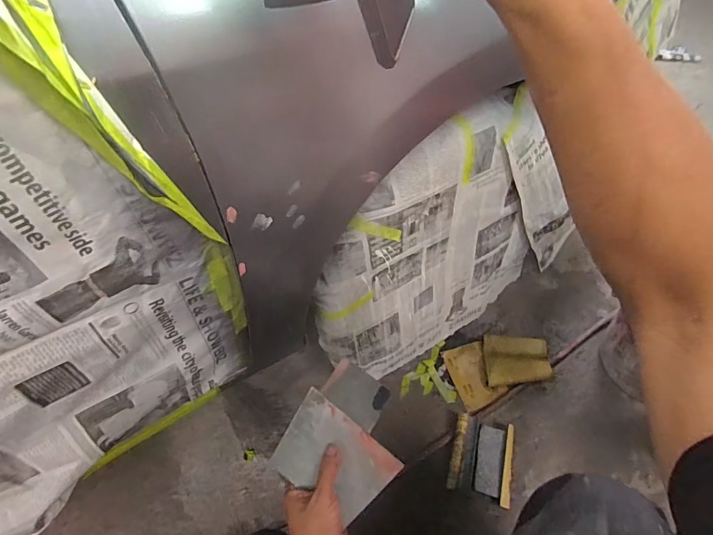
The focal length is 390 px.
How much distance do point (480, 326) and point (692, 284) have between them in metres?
0.775

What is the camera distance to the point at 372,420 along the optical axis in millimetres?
495

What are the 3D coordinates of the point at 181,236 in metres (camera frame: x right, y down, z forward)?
(-0.173, -0.031, 0.390)

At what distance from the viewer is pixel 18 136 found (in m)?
0.273

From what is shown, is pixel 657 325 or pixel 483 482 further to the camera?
pixel 483 482

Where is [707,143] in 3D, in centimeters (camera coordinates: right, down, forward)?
(18.4, -6.5, 20.6)

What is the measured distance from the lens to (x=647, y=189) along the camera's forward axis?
21.2cm

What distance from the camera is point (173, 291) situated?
42.1 cm

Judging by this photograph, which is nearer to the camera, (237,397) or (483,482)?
(483,482)

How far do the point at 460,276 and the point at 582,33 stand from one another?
0.654 meters

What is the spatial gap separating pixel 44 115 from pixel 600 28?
0.348 meters

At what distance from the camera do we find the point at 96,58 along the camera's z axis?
0.283m

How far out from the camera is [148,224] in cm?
36.0

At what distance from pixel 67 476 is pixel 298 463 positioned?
264 millimetres

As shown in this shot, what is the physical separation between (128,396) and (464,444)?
2.035ft

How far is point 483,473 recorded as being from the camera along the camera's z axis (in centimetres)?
76.4

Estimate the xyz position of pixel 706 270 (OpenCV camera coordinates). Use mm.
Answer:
(192, 1, 215)

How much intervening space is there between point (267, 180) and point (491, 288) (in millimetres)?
664

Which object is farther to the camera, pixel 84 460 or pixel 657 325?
pixel 84 460

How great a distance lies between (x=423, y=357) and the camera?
93.5 cm

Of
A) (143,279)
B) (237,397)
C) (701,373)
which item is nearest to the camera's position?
(701,373)

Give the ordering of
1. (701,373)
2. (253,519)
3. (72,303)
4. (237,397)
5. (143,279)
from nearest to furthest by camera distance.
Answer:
(701,373) → (72,303) → (143,279) → (253,519) → (237,397)

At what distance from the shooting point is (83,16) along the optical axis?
0.886ft
